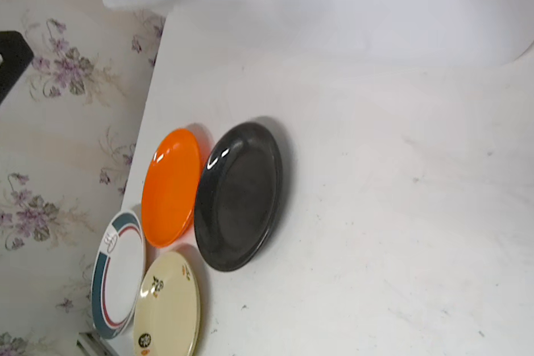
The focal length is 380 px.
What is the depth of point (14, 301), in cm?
62.0
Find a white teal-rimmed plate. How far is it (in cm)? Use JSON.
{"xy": [118, 274], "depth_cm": 60.0}
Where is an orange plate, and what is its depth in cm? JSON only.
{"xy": [171, 189], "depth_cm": 51.9}
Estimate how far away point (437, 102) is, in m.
0.284
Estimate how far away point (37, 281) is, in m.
0.638
